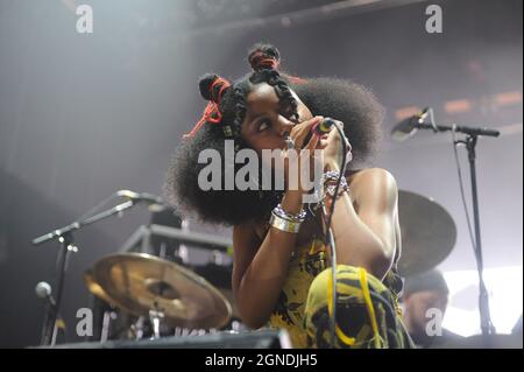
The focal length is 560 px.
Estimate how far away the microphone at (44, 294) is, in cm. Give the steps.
Opposite edges: (44, 281), (50, 305)
Real size across the view ≈ 14.7 cm
Apparent size = √((50 - 44)² + (305 - 281)²) = 25 px
Depth = focal length · real size / apparent size = 560 · 14.7 / 25 = 329.3 cm
